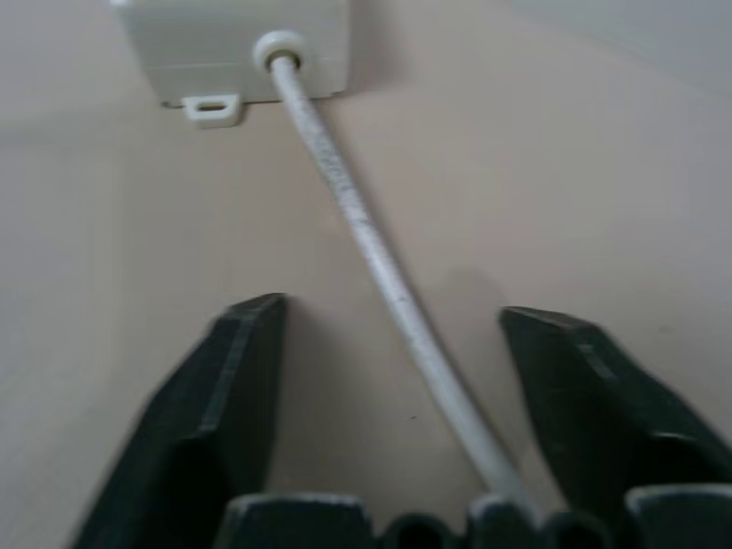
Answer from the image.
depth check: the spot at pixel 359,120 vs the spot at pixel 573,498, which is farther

The spot at pixel 359,120

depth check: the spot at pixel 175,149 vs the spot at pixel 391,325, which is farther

The spot at pixel 175,149

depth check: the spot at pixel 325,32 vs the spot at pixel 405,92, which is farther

The spot at pixel 405,92

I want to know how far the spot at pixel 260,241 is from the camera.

12.1 cm

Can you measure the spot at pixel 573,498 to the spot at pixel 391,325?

5.3 cm

